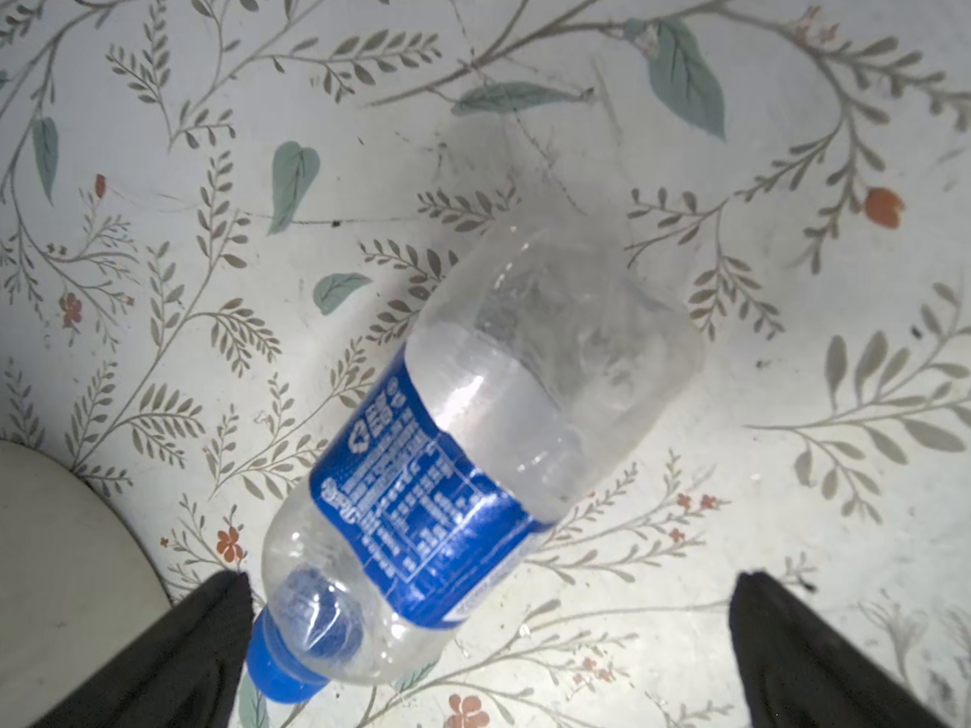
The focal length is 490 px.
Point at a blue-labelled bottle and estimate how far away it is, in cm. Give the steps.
Position in the image: (423, 451)
Endpoints: (363, 401), (533, 548)
Size in the image = √((533 - 363)² + (548 - 401)²) = 225 px
Actual size ≈ 4.9 cm
Depth = focal length · actual size / size in the image = 490 · 4.9 / 225 = 10.7 cm
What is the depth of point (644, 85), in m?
0.140
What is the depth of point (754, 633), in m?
0.088
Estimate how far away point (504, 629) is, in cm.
16.3
